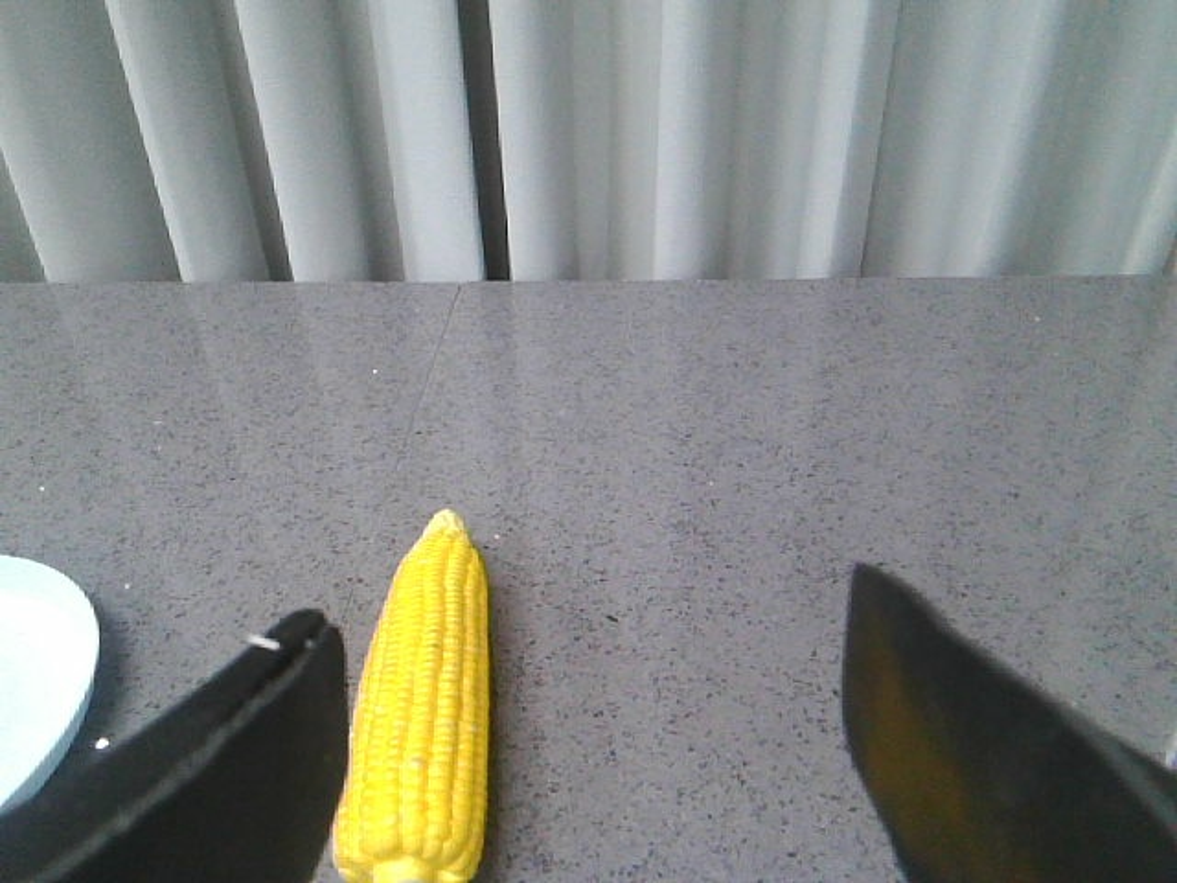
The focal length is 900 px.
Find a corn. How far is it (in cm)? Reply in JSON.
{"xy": [411, 819], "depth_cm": 28.4}
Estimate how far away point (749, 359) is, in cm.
60.2
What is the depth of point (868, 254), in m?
0.724
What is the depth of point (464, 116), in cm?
66.1
